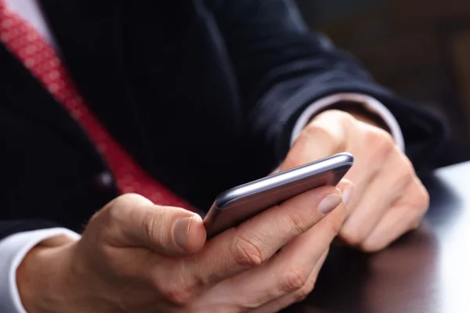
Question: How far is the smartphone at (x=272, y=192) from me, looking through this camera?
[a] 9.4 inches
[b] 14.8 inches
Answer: [b]

